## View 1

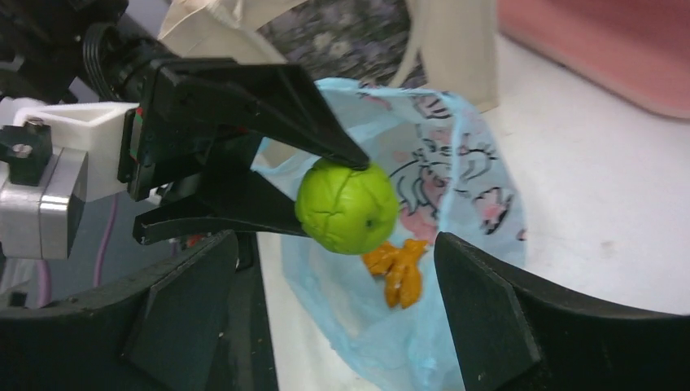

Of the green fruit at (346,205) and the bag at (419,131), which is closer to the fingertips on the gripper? The green fruit.
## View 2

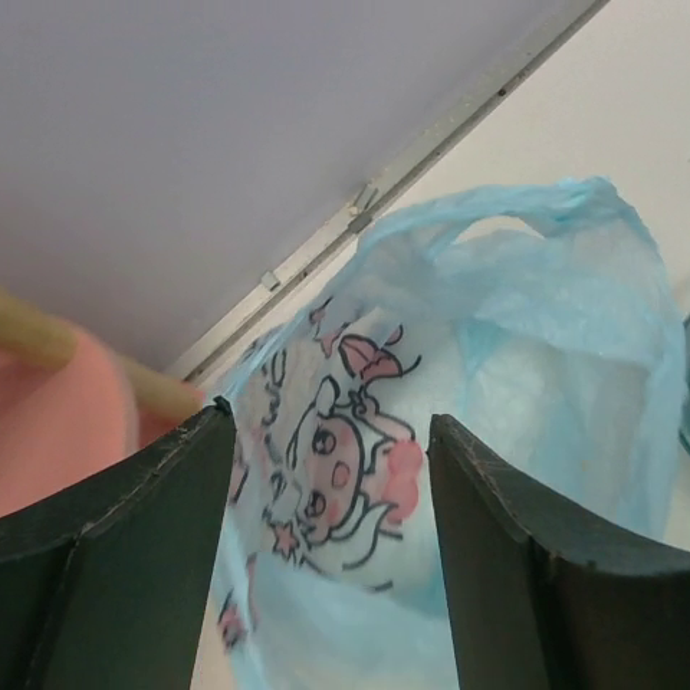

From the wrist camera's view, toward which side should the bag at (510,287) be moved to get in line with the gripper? Left.
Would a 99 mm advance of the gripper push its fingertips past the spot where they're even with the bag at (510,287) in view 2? No.
